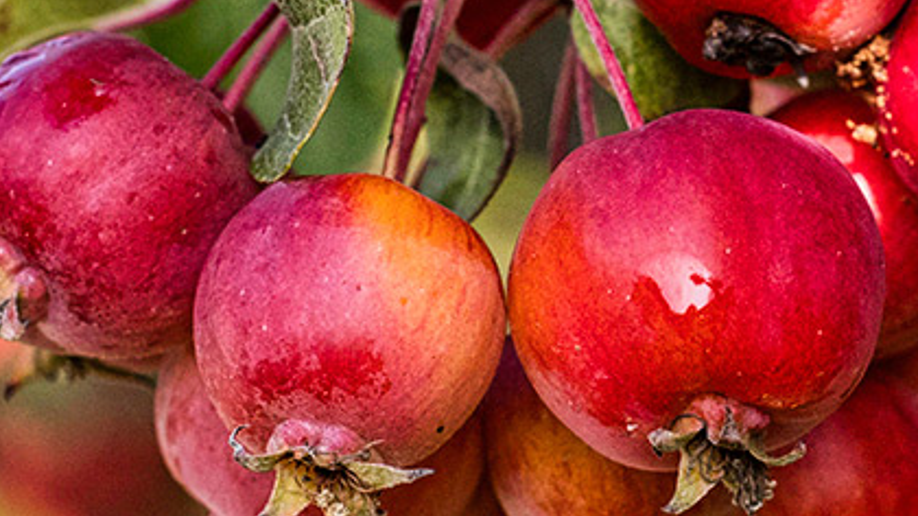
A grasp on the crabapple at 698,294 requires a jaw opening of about 0.03 metres.
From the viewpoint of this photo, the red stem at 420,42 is 0.22 metres away.
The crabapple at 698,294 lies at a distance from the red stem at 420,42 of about 0.04 metres.
